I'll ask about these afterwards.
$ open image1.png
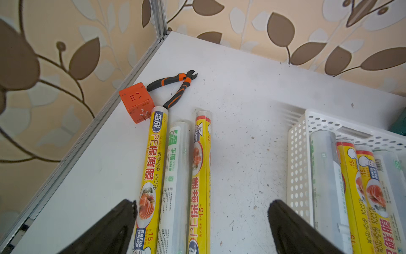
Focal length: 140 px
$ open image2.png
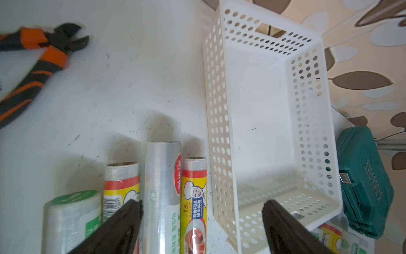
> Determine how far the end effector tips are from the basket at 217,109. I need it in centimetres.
about 15 centimeters
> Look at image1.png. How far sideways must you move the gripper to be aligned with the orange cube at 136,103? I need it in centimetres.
15 centimeters left
